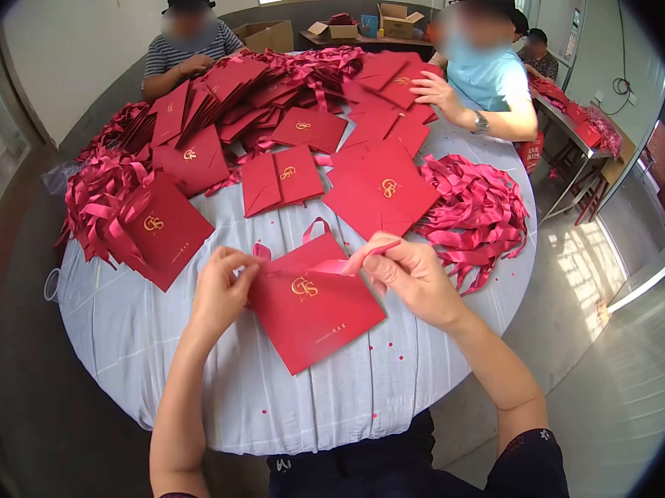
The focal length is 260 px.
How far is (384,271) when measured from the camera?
0.707 ft

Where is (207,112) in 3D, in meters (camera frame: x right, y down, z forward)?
(-0.259, -0.290, 0.436)

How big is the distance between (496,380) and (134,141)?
3.003ft

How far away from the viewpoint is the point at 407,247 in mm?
219

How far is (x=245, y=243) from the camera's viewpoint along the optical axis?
0.388 meters

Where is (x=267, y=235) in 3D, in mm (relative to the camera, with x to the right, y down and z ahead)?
(-102, -21, 397)

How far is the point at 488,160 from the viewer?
0.497 m

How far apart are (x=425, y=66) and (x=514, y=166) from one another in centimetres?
32.2

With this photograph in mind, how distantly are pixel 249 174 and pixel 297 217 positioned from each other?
0.141 metres

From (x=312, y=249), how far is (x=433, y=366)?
227 mm

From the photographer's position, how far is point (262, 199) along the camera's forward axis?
1.364 ft

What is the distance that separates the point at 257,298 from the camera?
12.24 inches

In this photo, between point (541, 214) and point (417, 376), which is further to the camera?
point (541, 214)

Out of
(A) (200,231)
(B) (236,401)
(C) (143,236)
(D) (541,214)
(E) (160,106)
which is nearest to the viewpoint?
(B) (236,401)

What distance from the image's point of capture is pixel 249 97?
53.8 centimetres

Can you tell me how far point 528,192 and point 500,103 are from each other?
0.358 meters

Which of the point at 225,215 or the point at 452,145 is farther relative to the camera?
the point at 452,145

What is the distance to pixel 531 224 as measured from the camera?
15.87 inches

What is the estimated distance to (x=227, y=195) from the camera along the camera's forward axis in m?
0.448

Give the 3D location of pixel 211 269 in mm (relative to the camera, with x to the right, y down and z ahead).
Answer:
(-132, 22, 259)

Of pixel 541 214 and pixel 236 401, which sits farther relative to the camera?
pixel 541 214

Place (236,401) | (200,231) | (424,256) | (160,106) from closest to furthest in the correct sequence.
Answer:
(424,256) → (236,401) → (200,231) → (160,106)

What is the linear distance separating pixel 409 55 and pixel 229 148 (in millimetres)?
491
